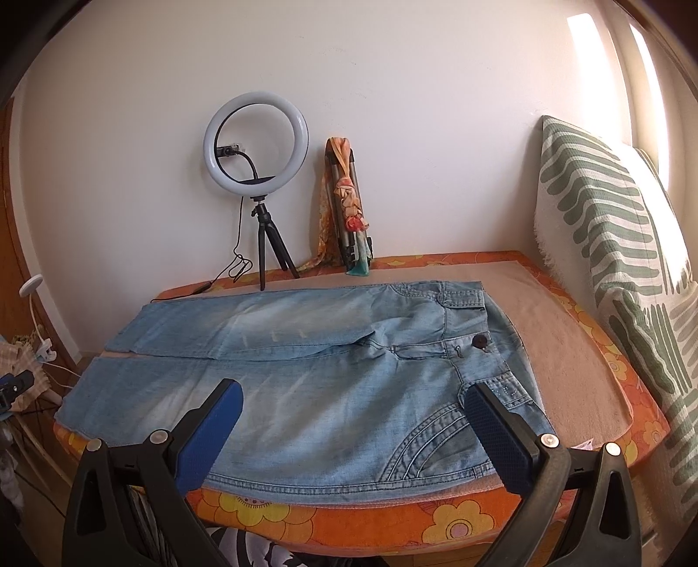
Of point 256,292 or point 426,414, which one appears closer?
point 426,414

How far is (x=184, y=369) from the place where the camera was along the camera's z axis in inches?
16.21

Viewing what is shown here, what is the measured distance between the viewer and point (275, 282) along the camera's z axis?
66.0cm

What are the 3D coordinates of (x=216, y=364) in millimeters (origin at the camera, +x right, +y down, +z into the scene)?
(-231, 107, 414)

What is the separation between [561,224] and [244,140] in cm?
80.7

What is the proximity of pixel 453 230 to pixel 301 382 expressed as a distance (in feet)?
1.826

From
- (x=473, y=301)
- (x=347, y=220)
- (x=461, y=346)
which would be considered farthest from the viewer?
(x=347, y=220)

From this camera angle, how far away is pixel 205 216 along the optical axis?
24.76 inches

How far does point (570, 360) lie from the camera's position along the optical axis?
1.085ft

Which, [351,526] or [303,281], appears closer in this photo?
[351,526]

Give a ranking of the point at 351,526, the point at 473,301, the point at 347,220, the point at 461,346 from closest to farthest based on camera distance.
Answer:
the point at 351,526, the point at 461,346, the point at 473,301, the point at 347,220

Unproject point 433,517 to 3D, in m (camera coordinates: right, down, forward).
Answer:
(0.080, 0.211, 0.191)

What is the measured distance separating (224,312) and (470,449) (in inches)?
20.75

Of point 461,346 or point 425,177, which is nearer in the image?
point 461,346

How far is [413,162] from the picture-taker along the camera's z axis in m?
0.583

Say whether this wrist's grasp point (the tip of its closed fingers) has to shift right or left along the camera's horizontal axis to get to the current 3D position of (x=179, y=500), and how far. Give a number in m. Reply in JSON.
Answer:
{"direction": "left", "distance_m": 0.041}

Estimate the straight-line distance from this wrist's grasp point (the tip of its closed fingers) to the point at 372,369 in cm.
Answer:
23.0

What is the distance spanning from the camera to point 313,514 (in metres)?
0.208

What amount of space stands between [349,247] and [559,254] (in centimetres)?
52.7

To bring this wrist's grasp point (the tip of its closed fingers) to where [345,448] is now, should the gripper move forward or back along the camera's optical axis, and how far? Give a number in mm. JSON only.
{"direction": "forward", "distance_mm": 134}

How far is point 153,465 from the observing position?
0.048 m

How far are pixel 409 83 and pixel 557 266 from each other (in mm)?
562

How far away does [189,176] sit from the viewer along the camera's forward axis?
1.849 ft

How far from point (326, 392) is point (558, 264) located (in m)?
0.604

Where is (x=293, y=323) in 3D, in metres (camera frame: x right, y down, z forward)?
(-0.102, 0.038, 0.468)

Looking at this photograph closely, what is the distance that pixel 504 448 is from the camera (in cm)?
6.9

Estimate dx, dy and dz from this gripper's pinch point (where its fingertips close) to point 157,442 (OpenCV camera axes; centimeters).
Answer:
(-6.0, 0.6, -7.2)
